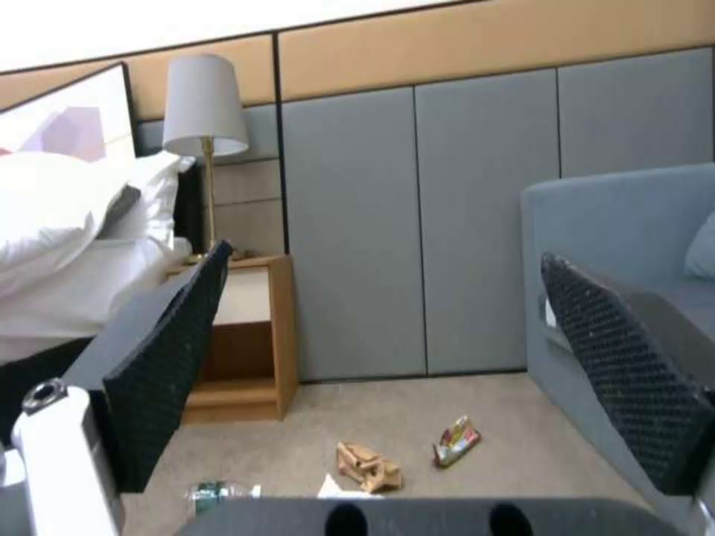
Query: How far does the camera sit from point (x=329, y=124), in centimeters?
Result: about 151.2 cm
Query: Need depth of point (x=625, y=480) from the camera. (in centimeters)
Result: about 81.9 cm
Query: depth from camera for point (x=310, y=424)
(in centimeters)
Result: about 123.1 cm
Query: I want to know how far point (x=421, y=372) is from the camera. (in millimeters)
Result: about 1557 mm
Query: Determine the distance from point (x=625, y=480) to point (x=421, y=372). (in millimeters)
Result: about 813 mm
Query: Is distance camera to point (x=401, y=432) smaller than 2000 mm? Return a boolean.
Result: true
